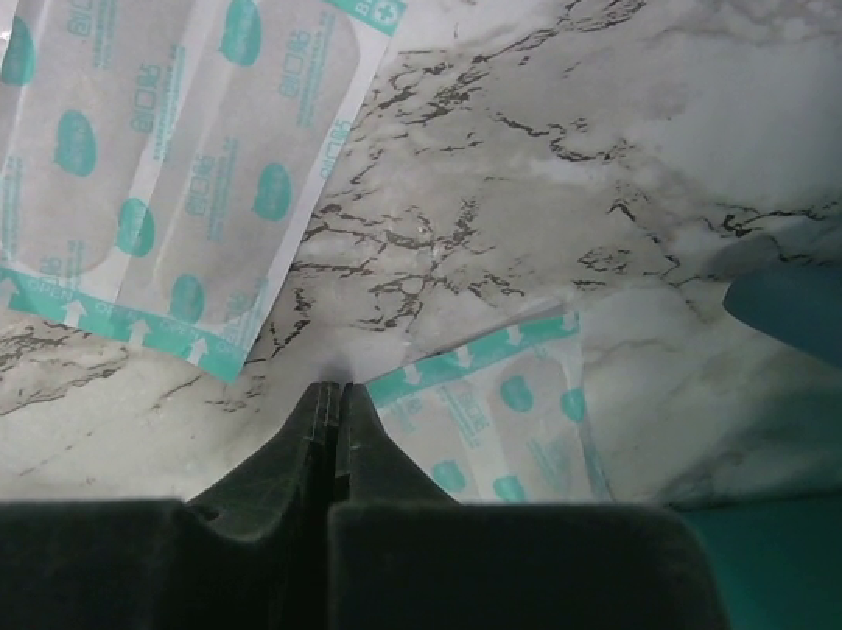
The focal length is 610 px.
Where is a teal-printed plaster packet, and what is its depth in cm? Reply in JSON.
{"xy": [184, 80], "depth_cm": 11.7}
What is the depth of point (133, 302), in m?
0.133
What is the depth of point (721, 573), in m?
0.172
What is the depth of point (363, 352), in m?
0.149
